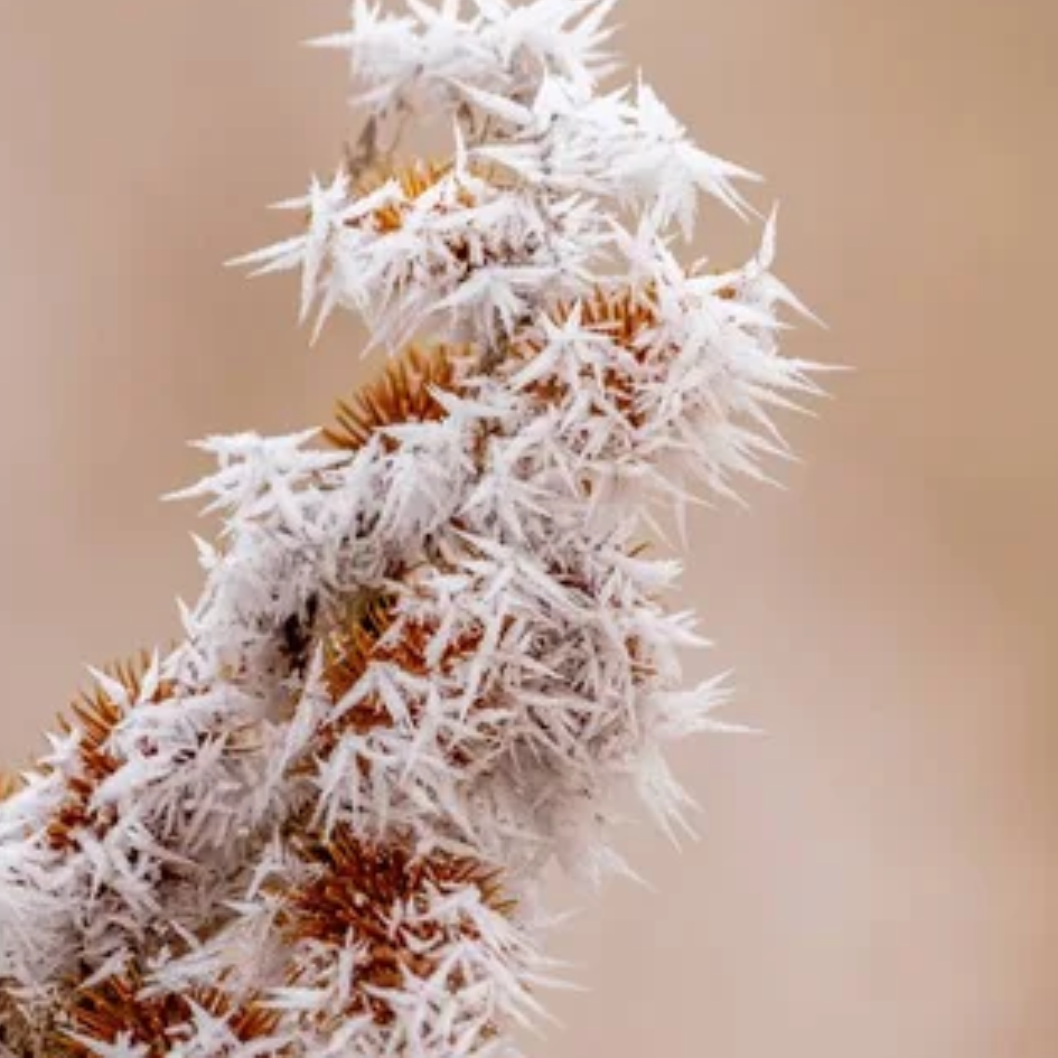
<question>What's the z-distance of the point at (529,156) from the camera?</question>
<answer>23.8 cm</answer>
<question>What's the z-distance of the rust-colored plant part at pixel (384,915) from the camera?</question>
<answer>23.5 cm</answer>
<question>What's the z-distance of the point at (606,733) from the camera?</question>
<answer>24.1 cm</answer>
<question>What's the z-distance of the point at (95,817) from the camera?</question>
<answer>24.5 cm</answer>
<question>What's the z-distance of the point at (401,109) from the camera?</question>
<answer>24.5 cm</answer>
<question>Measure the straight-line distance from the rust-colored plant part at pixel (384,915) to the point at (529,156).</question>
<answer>5.3 cm</answer>
